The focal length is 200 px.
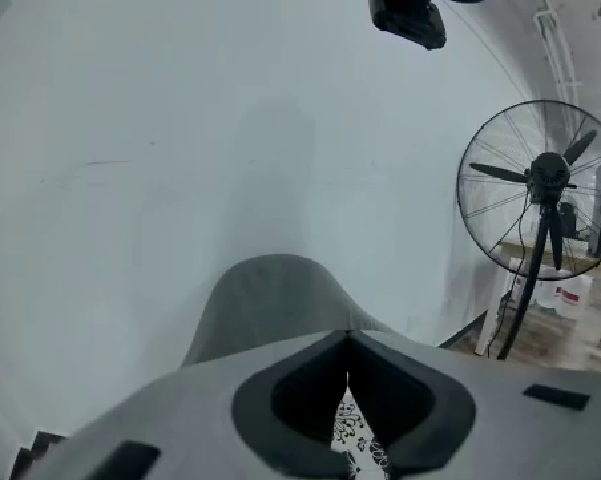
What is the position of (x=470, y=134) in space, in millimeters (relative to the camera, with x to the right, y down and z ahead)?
(862, -562, 734)

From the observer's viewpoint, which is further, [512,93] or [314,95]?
[512,93]

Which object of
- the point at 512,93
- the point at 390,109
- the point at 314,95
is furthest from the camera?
the point at 512,93

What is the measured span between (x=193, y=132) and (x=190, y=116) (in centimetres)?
3.9

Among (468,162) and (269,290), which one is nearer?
(269,290)

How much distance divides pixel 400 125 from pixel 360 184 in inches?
11.26

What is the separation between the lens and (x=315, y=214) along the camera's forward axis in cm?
55.7

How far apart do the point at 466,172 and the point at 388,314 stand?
76.3cm

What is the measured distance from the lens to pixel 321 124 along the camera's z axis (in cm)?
50.9

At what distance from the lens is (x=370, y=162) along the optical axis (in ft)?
1.903

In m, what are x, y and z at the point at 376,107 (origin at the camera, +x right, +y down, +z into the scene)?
(0.233, -0.440, 0.547)

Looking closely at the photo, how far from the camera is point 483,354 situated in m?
0.906

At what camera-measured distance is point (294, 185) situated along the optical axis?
52.3 cm

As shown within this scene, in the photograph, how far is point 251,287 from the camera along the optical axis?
43.6 cm

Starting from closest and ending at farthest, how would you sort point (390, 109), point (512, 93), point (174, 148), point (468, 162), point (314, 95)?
point (174, 148) → point (314, 95) → point (390, 109) → point (468, 162) → point (512, 93)

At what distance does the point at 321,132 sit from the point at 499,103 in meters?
1.554

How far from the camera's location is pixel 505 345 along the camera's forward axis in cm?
50.4

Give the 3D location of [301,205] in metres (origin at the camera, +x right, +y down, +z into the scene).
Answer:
(0.000, -0.093, 0.538)

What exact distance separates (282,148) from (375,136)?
1.022 feet

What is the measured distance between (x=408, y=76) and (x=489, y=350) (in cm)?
178.8

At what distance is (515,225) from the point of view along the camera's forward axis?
52.9 cm

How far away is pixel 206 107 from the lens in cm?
41.5

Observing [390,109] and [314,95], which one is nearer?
[314,95]
